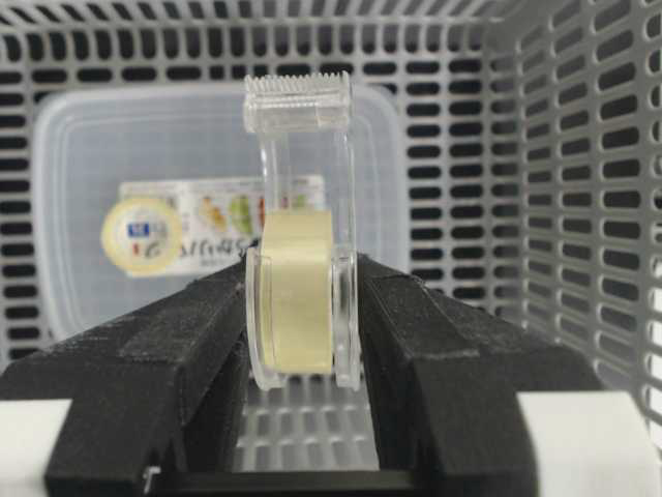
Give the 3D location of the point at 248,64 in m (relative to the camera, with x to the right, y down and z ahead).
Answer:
(-0.048, -0.122, 0.446)

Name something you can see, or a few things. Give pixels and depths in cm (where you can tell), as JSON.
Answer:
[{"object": "clear tape dispenser", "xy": [301, 237]}, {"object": "lidded plastic container", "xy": [92, 175], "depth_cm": 36.8}, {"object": "shopping basket", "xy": [579, 156], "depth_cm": 38.0}]

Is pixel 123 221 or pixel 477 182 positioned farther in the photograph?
pixel 477 182

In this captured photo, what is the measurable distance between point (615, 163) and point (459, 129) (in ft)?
0.425

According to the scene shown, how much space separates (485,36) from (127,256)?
0.281 metres

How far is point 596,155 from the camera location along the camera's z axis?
1.192ft

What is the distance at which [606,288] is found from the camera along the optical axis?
1.212ft

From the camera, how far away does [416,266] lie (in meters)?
0.464

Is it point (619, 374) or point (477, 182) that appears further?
point (477, 182)

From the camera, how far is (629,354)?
13.96 inches

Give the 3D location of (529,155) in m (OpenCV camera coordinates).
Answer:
(0.141, -0.059, 0.443)

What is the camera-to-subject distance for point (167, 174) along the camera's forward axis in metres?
0.370

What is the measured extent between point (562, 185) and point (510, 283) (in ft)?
0.301

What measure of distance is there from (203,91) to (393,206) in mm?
126

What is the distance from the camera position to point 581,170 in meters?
0.384

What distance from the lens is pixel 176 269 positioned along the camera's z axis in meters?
0.375

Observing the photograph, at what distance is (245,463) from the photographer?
0.396 metres
